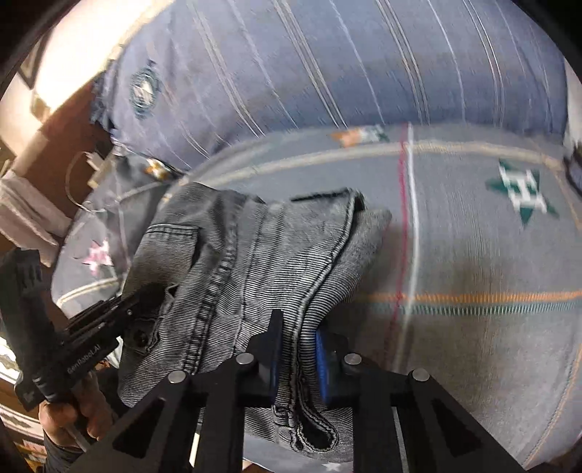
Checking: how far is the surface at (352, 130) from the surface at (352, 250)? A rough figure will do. 0.28 m
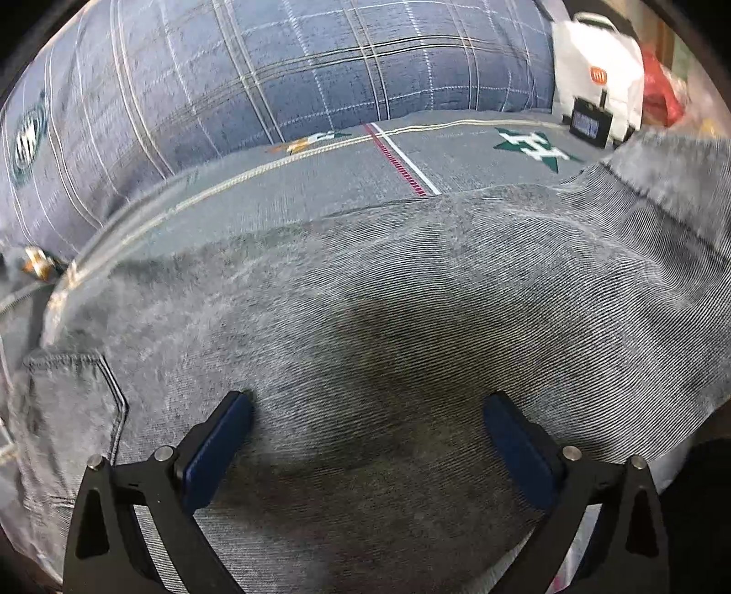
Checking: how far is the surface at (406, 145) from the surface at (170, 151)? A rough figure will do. 0.31 m
